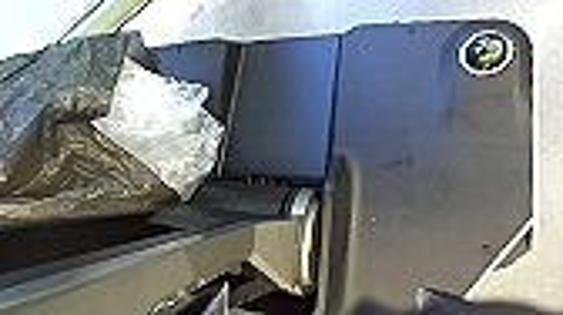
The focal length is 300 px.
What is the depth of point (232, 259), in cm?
23.0
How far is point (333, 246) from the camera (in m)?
0.378
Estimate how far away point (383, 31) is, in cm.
39.4
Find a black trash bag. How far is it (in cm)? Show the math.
Pixel: (72, 175)
Edges: (73, 41), (89, 211)
Apparent size = √((89 − 73)² + (211 − 41)²) = 171 px
Actual size ≈ 17.1 cm
Depth = focal length × actual size ÷ apparent size = 300 × 17.1 ÷ 171 = 30.0 cm
